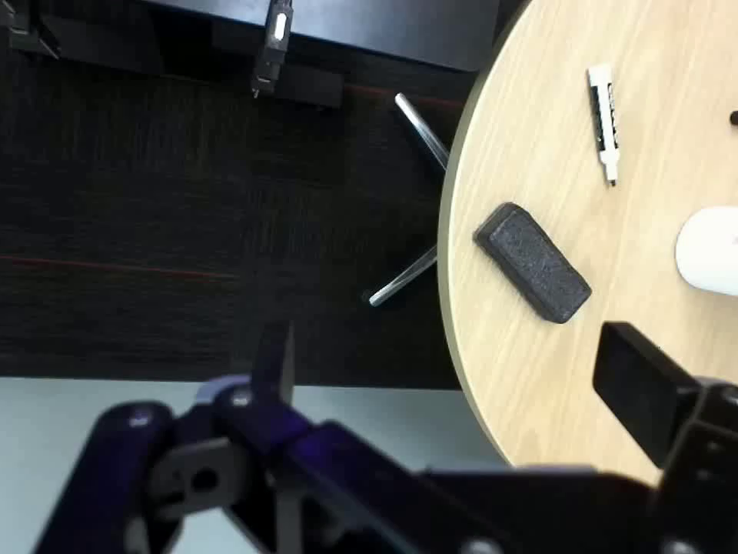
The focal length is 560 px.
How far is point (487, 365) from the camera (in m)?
0.573
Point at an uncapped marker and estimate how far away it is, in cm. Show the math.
Location: (603, 124)
Edges: (598, 65), (610, 185)
Span in the image = sqrt((610 - 598)^2 + (185 - 65)^2) = 121 px
True span: about 11.6 cm
Depth = focal length * true span / span in the image = 560 * 11.6 / 121 = 53.7 cm
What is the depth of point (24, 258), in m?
1.113
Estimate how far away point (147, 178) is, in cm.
113.8
